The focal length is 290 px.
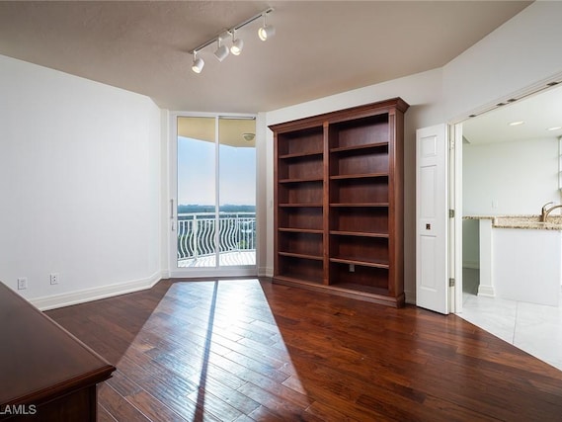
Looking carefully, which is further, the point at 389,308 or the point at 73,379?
the point at 389,308

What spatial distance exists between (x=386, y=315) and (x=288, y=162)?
8.52 ft

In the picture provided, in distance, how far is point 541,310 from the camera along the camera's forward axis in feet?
10.6

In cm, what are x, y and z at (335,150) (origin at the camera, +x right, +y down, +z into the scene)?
(71, -78, 380)

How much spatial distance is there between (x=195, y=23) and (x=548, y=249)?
4.45 meters

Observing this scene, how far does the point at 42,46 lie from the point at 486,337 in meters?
4.88

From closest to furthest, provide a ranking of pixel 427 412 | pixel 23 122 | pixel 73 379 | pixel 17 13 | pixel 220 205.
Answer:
pixel 73 379 < pixel 427 412 < pixel 17 13 < pixel 23 122 < pixel 220 205

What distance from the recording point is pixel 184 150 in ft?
15.8

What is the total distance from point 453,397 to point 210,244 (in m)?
4.00

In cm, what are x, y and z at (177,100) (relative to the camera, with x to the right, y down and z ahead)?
(-151, -161, 427)

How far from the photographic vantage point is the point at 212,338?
2546mm

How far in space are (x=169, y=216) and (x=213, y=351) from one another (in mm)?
2857

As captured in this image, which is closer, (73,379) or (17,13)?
(73,379)

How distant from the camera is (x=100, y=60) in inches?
122

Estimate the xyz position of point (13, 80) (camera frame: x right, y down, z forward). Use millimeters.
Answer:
(-2769, -1349, 3062)

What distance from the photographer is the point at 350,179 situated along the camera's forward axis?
398 centimetres

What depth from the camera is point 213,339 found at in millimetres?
2529

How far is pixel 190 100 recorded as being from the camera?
14.0 ft

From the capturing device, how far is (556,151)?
16.9 feet

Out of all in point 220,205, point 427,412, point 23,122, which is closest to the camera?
point 427,412

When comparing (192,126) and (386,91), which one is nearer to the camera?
(386,91)

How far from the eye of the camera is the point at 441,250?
10.2ft

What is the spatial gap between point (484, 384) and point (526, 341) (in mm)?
1019
